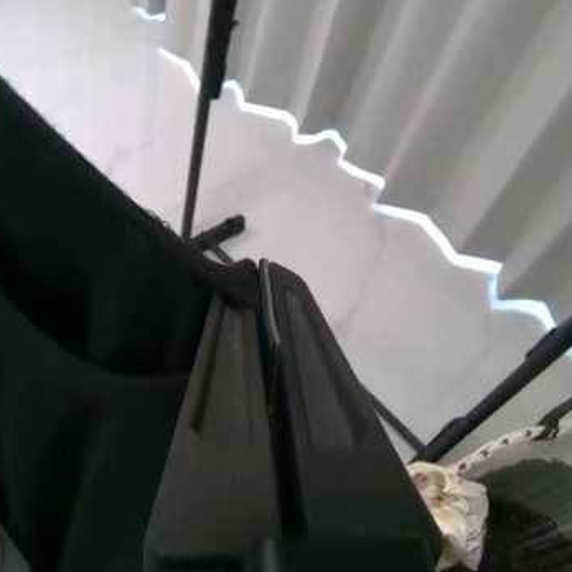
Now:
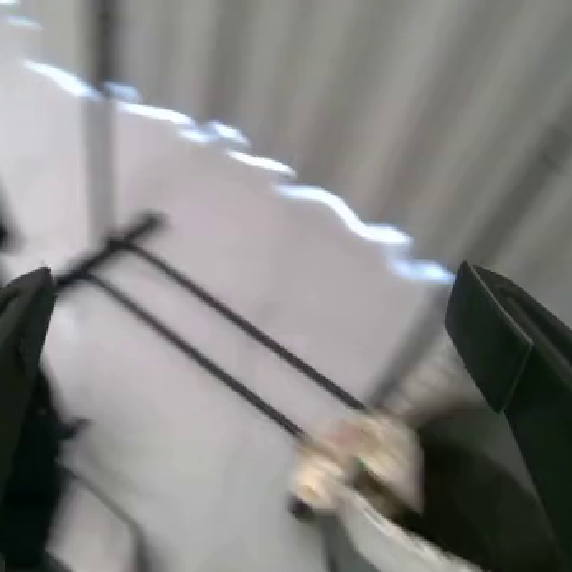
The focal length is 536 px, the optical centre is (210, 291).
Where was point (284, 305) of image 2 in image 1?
[359, 326]
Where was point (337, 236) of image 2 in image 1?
[425, 263]
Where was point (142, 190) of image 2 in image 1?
[234, 187]
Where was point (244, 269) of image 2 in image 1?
[324, 282]
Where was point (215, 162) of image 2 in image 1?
[310, 169]
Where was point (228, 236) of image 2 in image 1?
[312, 246]
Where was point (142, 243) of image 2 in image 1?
[226, 240]
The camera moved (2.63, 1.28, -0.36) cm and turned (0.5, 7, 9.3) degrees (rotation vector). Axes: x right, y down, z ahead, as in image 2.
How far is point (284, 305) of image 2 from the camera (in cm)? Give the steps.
Match in image 1: (359, 326)
Lens distortion: small
Corrected for the turn = (359, 326) rotated by (-0.5, -7, -9.3) degrees = (295, 311)
Disparity in x = 295 - 284 = 11 px
Pixels from centre = 295 - 210 = 85 px
Depth = (focal length * move right - pixels from centre * move ahead) / disparity = (536 * 2.63 - 85 * (-0.36)) / 11 = (1409.68 - (-30.6)) / 11 = 1440.28 / 11 = 130.9 cm
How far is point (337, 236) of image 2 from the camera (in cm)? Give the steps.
Match in image 1: (425, 263)
Lens distortion: small
Corrected for the turn = (425, 263) rotated by (-0.5, -7, -9.3) degrees = (346, 241)
Disparity in x = 346 - 337 = 9 px, too small to triangulate
Estimated depth: about 147.6 cm
